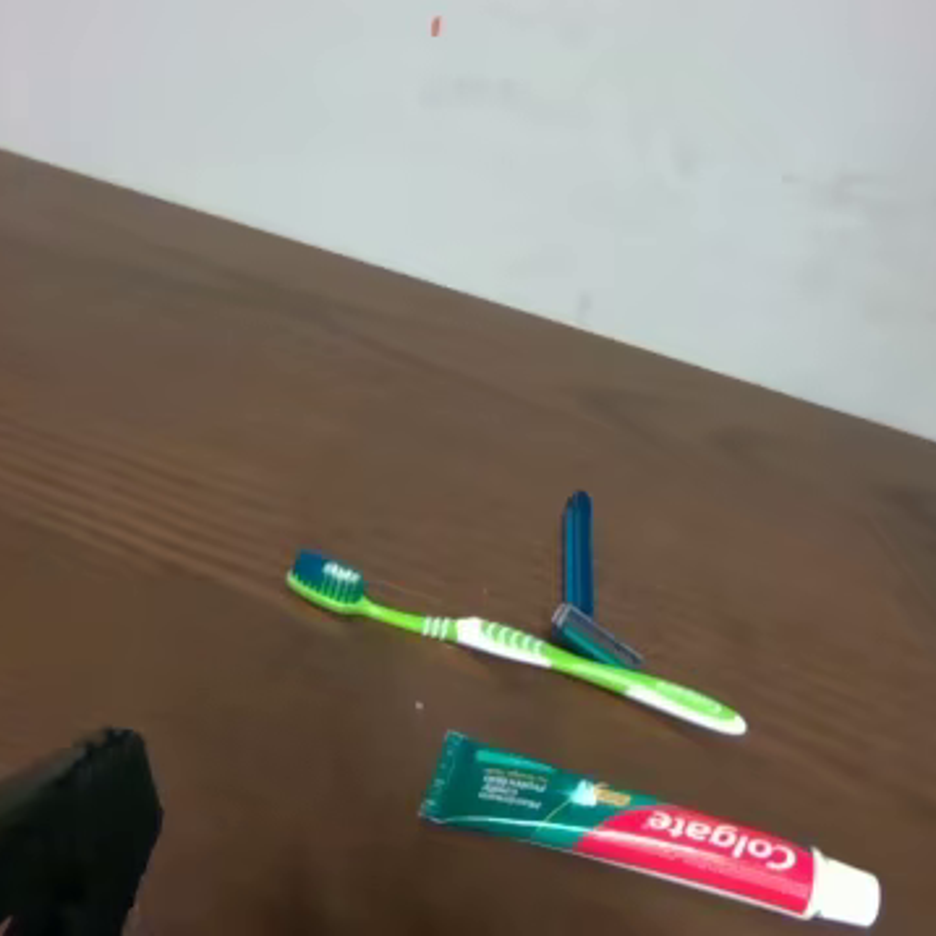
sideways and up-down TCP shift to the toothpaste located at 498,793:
Left by 0.5 inches, down by 5.4 inches
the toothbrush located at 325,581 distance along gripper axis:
8.1 inches
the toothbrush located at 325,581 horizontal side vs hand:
Left
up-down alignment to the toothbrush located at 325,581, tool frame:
Down by 4.4 inches
